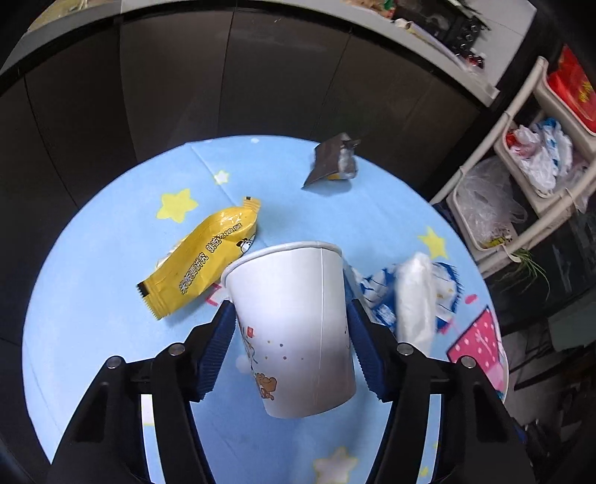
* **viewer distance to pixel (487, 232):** 54.6 centimetres
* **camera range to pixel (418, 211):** 27.2 centimetres
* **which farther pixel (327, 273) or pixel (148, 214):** Pixel (148, 214)
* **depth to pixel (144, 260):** 15.8 centimetres
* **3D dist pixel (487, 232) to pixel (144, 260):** 85.8 centimetres
